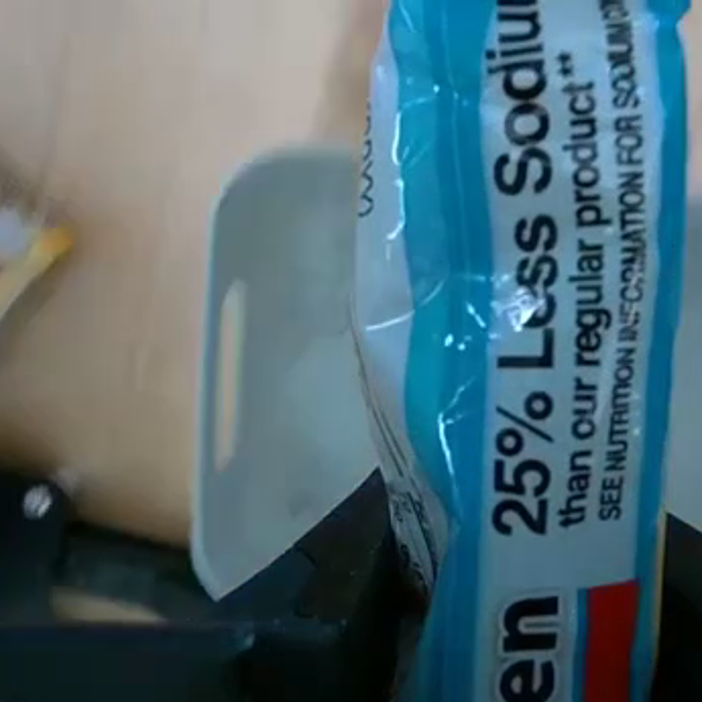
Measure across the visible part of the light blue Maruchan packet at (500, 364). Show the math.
Actual span ≈ 2.9 cm
Edges: (365, 361), (670, 369)
Apparent span = √((670 - 365)² + (369 - 361)²) = 305 px
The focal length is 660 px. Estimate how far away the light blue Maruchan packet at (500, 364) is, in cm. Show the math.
Depth = focal length × actual span / apparent span = 660 × 2.9 / 305 = 6.3 cm
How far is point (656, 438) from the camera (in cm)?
6.0
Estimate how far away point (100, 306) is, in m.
0.258
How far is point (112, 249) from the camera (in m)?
0.254
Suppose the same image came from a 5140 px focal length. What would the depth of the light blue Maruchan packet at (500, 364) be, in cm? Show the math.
Depth = focal length × actual span / apparent span = 5140 × 2.9 / 305 = 48.9 cm
